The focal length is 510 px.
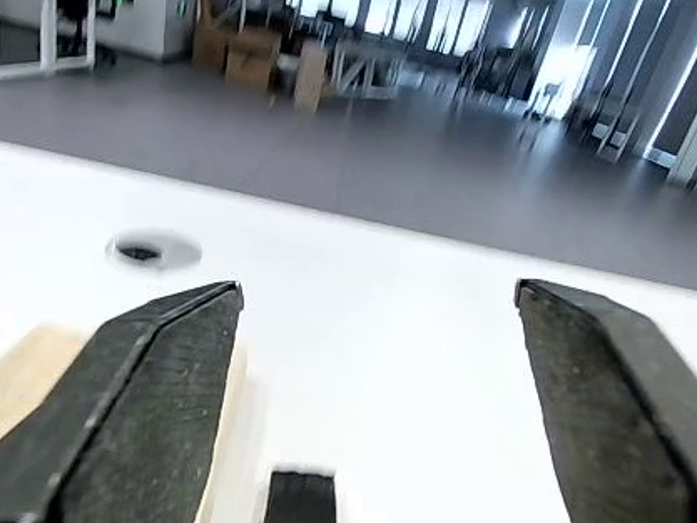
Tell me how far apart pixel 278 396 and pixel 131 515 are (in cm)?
18.7

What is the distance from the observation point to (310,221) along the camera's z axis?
0.450 metres

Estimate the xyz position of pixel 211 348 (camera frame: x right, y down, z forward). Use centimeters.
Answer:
(-2.4, 1.5, 9.0)

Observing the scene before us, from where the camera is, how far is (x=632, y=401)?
5.8 centimetres

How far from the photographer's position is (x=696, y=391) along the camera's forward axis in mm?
58

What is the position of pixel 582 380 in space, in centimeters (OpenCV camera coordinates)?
(3.4, 1.7, 7.2)

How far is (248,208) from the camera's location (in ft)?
1.464

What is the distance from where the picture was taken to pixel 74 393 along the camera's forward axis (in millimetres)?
63

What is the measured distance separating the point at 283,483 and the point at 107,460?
0.149m

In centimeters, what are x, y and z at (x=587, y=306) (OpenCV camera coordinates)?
(3.6, 0.7, 7.4)

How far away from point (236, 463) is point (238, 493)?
14 mm

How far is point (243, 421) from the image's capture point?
23.0 centimetres

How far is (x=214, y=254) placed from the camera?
35.9 centimetres

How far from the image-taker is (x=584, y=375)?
7.1 cm

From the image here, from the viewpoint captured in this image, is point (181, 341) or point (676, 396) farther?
point (181, 341)

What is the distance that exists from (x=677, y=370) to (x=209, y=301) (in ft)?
0.233

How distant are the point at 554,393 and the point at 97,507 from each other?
0.067 meters

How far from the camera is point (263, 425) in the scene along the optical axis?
0.230 meters

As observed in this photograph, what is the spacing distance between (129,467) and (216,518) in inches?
5.66
